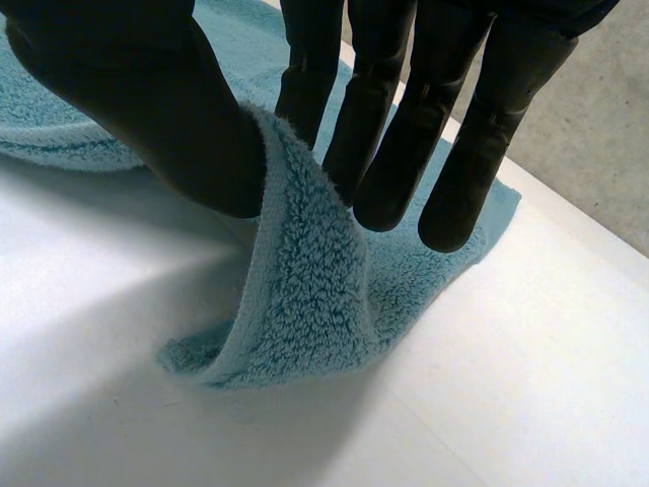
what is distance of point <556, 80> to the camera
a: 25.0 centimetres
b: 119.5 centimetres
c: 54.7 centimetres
c
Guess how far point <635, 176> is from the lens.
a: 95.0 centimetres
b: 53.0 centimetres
b
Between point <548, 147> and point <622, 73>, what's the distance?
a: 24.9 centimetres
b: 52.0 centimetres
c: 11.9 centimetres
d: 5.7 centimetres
c
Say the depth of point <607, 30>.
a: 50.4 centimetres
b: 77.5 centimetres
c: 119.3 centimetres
a
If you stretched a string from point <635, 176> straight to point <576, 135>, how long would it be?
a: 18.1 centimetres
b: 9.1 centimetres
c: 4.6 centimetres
b
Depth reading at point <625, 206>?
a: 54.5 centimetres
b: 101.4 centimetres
a
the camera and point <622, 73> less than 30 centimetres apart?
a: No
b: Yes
a
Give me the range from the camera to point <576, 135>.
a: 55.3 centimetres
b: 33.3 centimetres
a
